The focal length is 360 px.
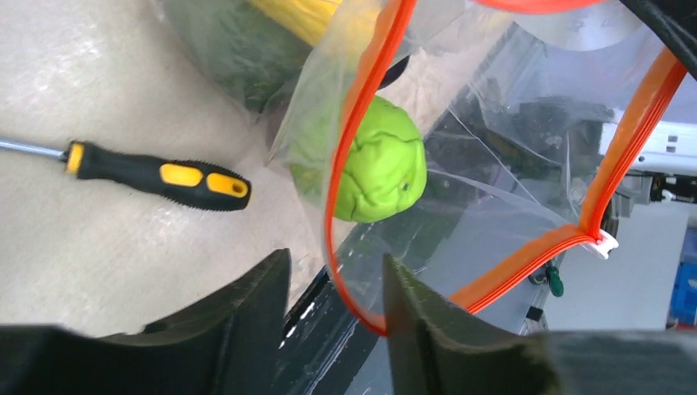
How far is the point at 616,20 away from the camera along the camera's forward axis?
112 mm

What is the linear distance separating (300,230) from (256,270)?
0.194m

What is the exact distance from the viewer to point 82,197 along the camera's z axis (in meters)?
0.198

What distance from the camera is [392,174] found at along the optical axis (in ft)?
0.541

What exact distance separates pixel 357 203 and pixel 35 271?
0.581 ft

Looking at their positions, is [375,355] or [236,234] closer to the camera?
[236,234]

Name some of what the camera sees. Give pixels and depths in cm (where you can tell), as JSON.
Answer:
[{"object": "strip", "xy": [339, 161]}, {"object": "black-and-yellow screwdriver", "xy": [156, 174], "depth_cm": 20.3}, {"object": "lime", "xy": [385, 160], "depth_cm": 16.2}]

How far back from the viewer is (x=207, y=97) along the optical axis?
0.781 ft

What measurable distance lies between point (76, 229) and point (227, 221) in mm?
89

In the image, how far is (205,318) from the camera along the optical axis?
78 millimetres

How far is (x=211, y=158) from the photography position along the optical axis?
246mm

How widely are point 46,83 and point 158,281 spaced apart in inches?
5.04

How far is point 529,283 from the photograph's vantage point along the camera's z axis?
0.722 meters

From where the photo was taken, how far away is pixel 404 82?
1.241 feet

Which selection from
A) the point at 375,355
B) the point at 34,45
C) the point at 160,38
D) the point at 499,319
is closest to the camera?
the point at 34,45

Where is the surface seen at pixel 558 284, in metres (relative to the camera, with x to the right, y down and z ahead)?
(0.447, 0.185, 0.765)

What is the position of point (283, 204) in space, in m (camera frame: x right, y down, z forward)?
(-0.058, 0.005, 0.293)

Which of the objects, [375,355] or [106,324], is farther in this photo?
[375,355]
